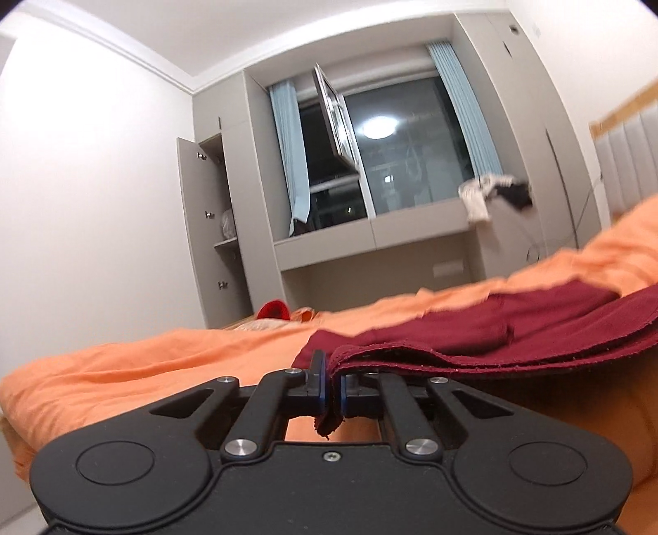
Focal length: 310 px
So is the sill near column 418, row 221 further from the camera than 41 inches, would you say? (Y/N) Y.
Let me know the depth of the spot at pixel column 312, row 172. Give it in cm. 290 centimeters.
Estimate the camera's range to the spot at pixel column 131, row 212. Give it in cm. 165 centimeters.
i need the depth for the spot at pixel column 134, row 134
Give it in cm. 170 centimeters.
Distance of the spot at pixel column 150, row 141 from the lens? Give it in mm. 1859 millimeters.
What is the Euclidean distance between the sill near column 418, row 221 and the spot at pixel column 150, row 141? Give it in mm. 2007 millimeters.
